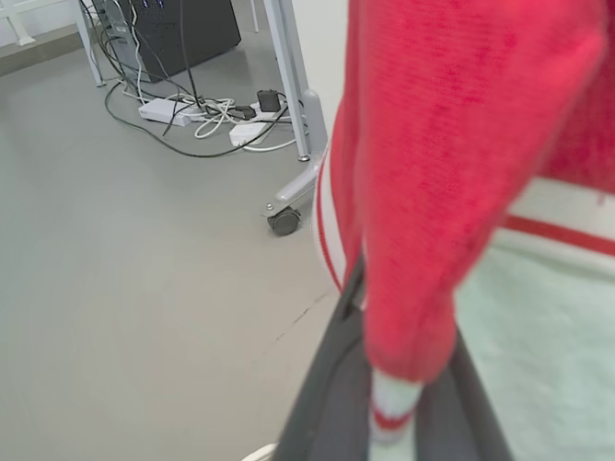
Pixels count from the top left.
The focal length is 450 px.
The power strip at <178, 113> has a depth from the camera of 156 centimetres.
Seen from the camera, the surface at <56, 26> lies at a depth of 254 centimetres.
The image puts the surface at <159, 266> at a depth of 96 centimetres.
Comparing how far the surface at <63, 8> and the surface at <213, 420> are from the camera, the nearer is the surface at <213, 420>.
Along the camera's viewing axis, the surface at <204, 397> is 69 centimetres out.
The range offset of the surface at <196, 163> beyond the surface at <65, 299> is 35 centimetres.
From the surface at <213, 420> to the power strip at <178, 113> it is 114 centimetres.
